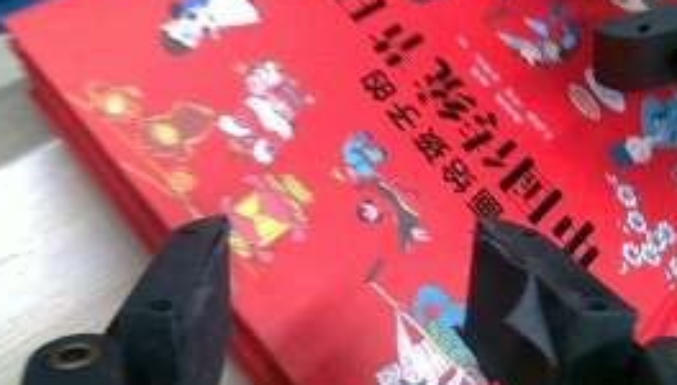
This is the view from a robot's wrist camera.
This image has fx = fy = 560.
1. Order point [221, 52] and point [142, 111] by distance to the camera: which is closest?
Point [142, 111].
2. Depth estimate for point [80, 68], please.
129 mm.
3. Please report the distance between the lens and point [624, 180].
179 mm.
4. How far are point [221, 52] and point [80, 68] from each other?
36 mm.
